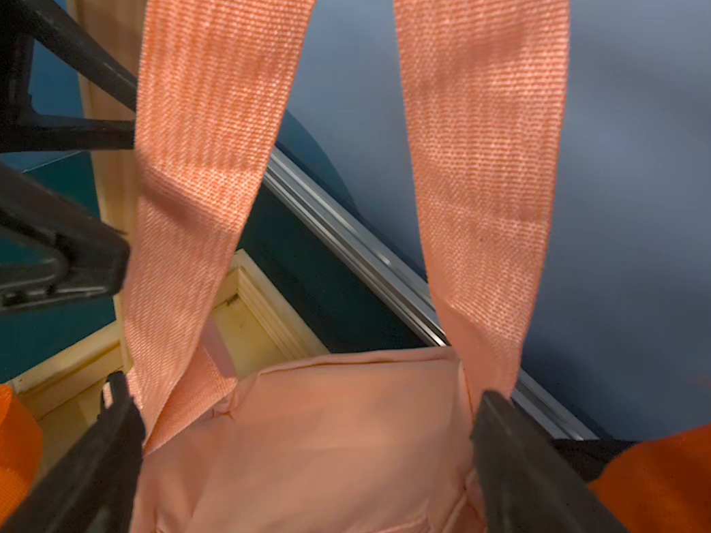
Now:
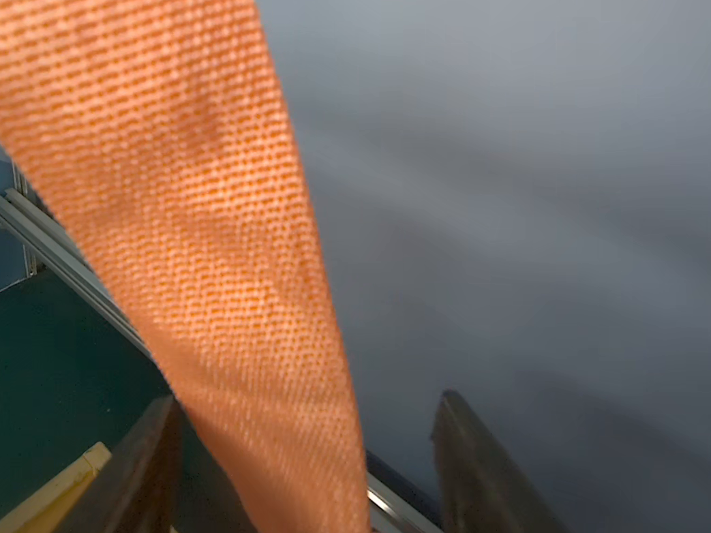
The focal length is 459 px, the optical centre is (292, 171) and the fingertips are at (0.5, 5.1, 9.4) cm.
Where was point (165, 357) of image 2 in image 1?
[425, 178]
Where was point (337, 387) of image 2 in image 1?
[543, 211]
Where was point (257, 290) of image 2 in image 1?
[507, 144]
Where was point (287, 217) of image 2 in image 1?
[547, 101]
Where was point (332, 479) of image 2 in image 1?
[515, 269]
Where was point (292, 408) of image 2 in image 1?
[504, 221]
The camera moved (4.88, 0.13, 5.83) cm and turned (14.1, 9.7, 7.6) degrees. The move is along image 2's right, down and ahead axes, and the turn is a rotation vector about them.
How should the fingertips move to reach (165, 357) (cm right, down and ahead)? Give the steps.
In image 1: (425, 178)
Lens distortion: small
With the camera's turn undone = (425, 178) rotated by (-14.1, -9.7, -7.6) degrees = (354, 279)
Disparity in x = 354 - 165 = 189 px
Pixels from centre = 354 - 292 = 62 px
Depth = (focal length * move right - pixels from centre * move ahead) / disparity = (459 * 4.88 - 62 * 5.83) / 189 = (2239.92 - 361.46) / 189 = 1878.46 / 189 = 9.9 cm
Right of the camera: about -2.8 cm
Down from the camera: about 3.8 cm
Offset = (right, down, depth) - fingertips = (-2.8, 3.8, 9.9) - (0.5, 5.1, 9.4) = (-3.3, -1.3, 0.5) cm
Between the fingers? maybe
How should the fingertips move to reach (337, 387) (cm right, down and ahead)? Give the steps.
In image 1: (543, 211)
Lens distortion: small
With the camera's turn undone = (543, 211) rotated by (-14.1, -9.7, -7.6) degrees = (468, 294)
Disparity in x = 468 - 337 = 131 px
Pixels from centre = 468 - 292 = 176 px
Depth = (focal length * move right - pixels from centre * move ahead) / disparity = (459 * 4.88 - 176 * 5.83) / 131 = (2239.92 - 1026.08) / 131 = 1213.84 / 131 = 9.3 cm
Right of the camera: about 0.9 cm
Down from the camera: about 4.1 cm
Offset = (right, down, depth) - fingertips = (0.9, 4.1, 9.3) - (0.5, 5.1, 9.4) = (0.4, -1.0, -0.1) cm
Between the fingers? maybe
